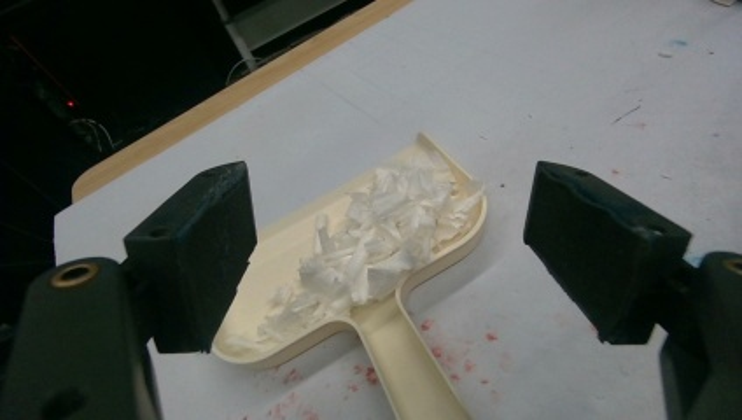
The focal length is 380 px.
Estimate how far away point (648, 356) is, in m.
0.160
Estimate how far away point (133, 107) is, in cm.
168.0
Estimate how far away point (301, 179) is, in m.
0.295
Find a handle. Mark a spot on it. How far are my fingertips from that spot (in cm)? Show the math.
Where the fingertips would meet: at (388, 193), depth ≈ 10.8 cm
Handle: at (419, 389), depth ≈ 17.7 cm
Forward = object depth - fingertip depth = 17.7 - 10.8 = 6.9 cm
Right of the fingertips ≈ 1.8 cm
Down from the fingertips ≈ 8.8 cm
Distance = √(forward² + right² + down²) = √(6.9² + 1.8² + 8.8²) = 11.3 cm
